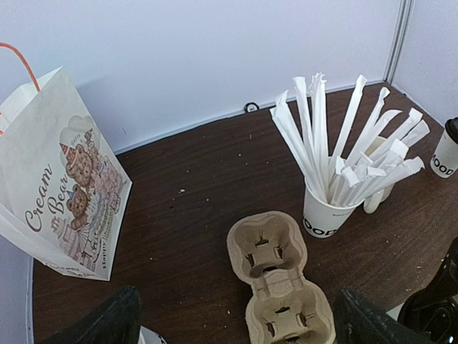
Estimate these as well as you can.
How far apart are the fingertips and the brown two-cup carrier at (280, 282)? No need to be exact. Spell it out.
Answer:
twenty-one centimetres
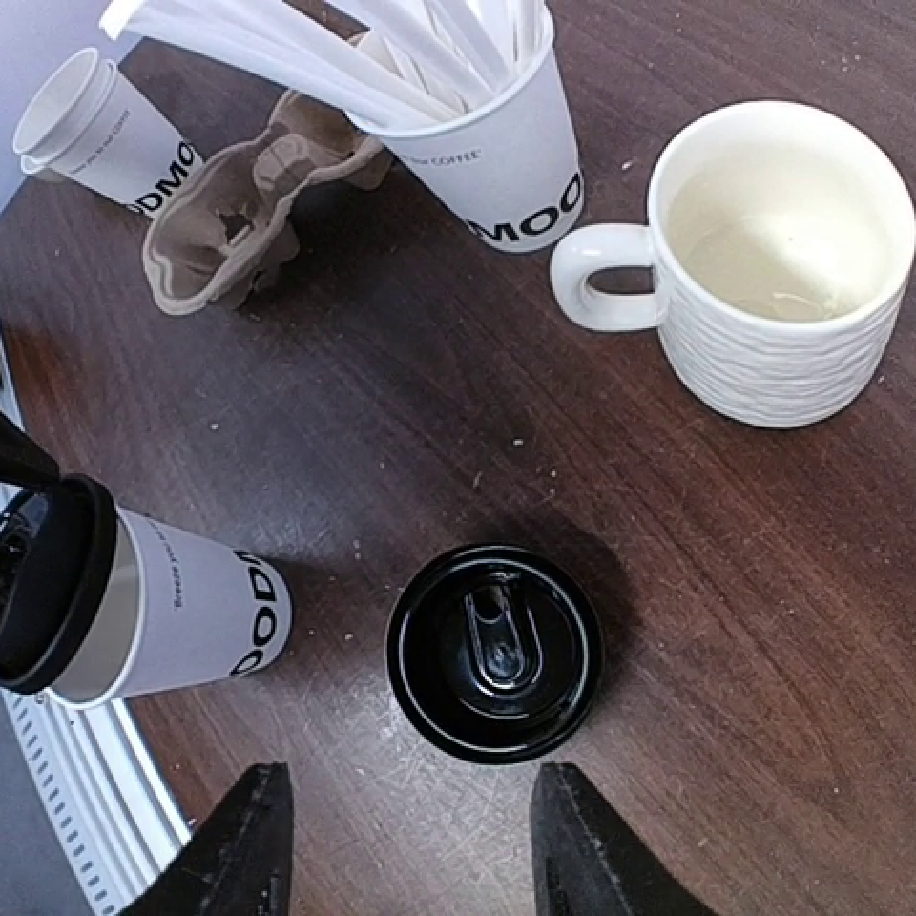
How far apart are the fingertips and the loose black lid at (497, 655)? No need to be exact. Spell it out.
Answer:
seventeen centimetres
